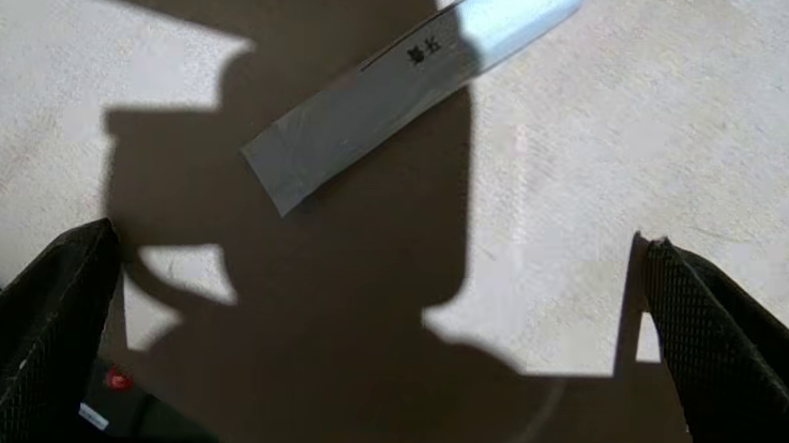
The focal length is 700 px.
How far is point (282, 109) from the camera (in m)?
0.127
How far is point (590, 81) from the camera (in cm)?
12.8
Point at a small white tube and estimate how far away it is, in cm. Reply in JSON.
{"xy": [439, 57], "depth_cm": 11.6}
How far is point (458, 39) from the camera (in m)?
0.115
